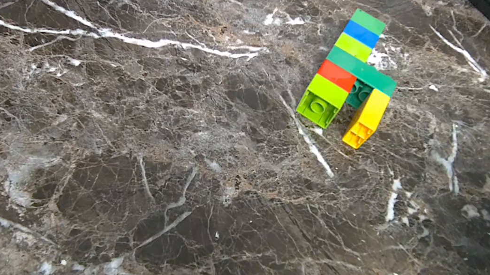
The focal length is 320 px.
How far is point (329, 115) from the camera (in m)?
0.275
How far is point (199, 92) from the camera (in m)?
0.282
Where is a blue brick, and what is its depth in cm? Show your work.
Pixel: (355, 31)
Edges: (346, 25), (376, 42)
Size in the image = √((376 − 346)² + (42 − 25)²) = 34 px
True size ≈ 3.2 cm
Depth = focal length × true size / size in the image = 320 × 3.2 / 34 = 30.1 cm
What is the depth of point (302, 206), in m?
0.252
